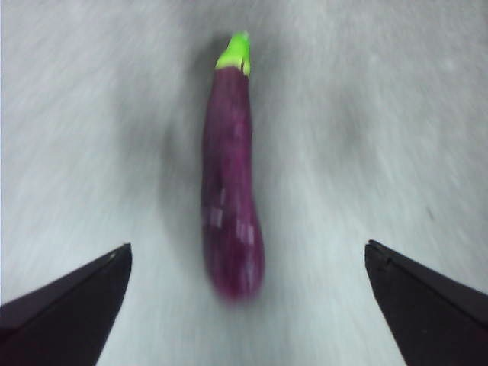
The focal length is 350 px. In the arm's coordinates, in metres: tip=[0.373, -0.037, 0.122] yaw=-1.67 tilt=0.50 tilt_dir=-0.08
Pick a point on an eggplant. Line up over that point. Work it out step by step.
Eggplant: at (231, 229)
Where the gripper would land: (251, 246)
Gap right in the picture ~ -0.012 m
Gap up in the picture ~ 0.011 m
Picture right, in the arm's axes = (cos(yaw), sin(yaw)) = (cos(-1.67), sin(-1.67)) = (-0.099, -0.995)
Picture up, in the arm's axes = (-sin(yaw), cos(yaw)) = (0.995, -0.099)
Move = gap right * picture right + gap up * picture up = -0.012 * (-0.099, -0.995) + 0.011 * (0.995, -0.099) = (0.012, 0.011) m
Target = tip + move = (0.373, -0.037) + (0.012, 0.011) = (0.385, -0.026) m
Distance to move = sqrt(0.012**2 + 0.011**2) = 0.016 m
Lined up already (within 0.02 m)? 0.016 < 0.02, so yes
